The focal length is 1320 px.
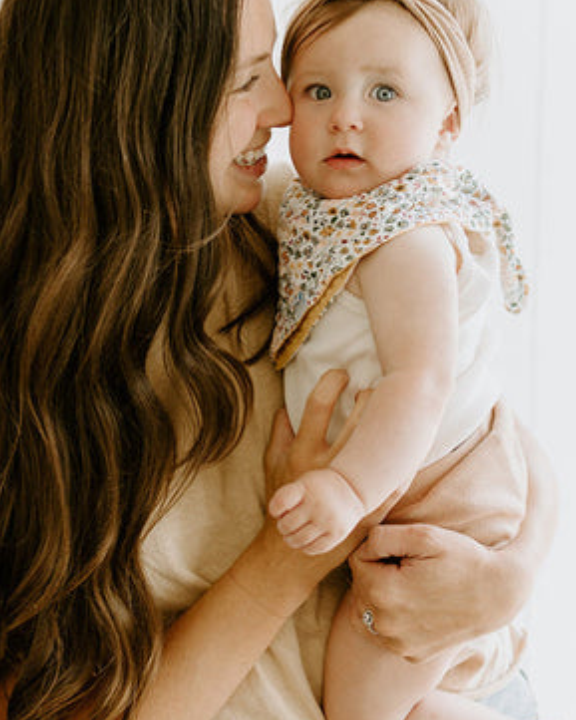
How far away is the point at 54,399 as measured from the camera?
1096mm

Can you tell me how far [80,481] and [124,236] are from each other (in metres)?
0.21

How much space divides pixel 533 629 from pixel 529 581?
81 cm

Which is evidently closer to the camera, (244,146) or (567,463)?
(244,146)

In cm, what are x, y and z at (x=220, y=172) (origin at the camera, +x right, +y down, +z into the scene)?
(-6, -16, 110)

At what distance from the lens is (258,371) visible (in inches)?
47.6

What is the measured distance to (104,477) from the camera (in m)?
1.09

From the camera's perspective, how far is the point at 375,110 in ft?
3.72

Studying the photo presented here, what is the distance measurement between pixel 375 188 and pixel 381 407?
0.66 feet

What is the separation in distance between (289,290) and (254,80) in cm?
18

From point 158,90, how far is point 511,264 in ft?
1.33

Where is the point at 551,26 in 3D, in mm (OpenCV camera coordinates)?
(357, -452, 1792)

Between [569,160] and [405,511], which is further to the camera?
[569,160]

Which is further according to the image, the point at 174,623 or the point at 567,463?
the point at 567,463

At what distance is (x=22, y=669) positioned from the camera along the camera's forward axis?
111 cm

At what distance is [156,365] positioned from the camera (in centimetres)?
113

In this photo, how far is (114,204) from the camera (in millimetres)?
1065

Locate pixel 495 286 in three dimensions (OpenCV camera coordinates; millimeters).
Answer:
(189, -67, 1208)

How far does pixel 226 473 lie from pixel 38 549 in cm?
18

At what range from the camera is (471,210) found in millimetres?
1184

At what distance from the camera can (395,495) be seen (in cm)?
114
